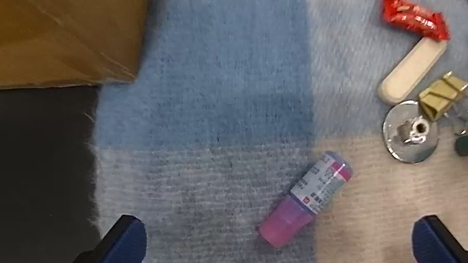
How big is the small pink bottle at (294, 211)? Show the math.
True size ≈ 5.8 cm
Endpoints: (268, 241), (343, 159)
Size in pixels = √((343 - 268)² + (241 - 159)²) = 111 px
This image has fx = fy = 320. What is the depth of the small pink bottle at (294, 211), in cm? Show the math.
Distance = focal length × true size / size in pixels = 320 × 5.8 / 111 = 16.7 cm
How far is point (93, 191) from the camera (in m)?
0.166
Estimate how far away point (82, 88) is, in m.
0.174
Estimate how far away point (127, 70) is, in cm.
16.2
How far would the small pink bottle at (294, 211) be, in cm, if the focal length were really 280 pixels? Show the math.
Distance = focal length × true size / size in pixels = 280 × 5.8 / 111 = 14.6 cm
